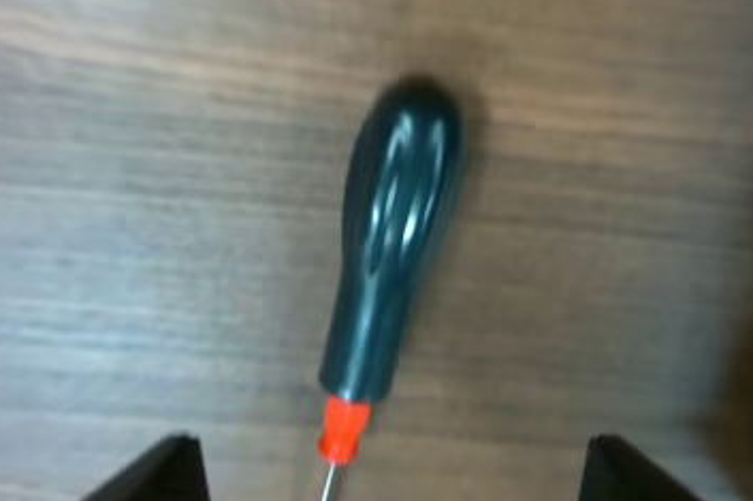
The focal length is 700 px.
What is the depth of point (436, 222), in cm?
14.7
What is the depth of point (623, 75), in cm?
14.6
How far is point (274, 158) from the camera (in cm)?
15.5
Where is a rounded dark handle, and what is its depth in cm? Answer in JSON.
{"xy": [406, 173], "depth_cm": 13.5}
